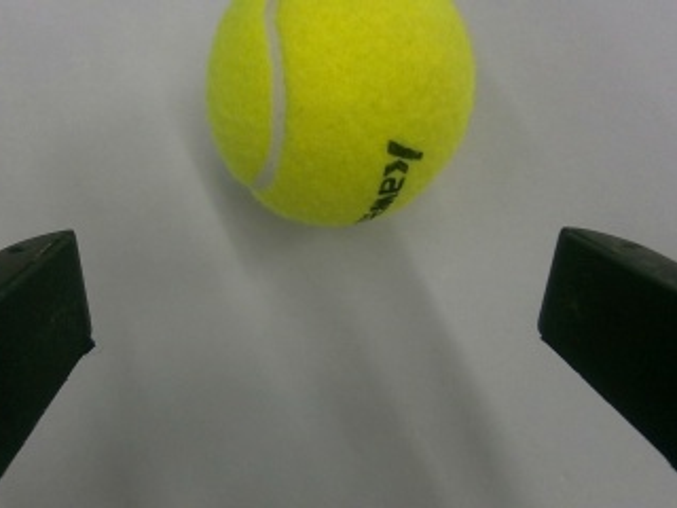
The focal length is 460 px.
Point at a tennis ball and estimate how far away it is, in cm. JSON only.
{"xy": [341, 109], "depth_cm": 9.2}
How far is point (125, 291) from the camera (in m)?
0.149
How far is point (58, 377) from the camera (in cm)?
7.9
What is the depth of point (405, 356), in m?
0.143
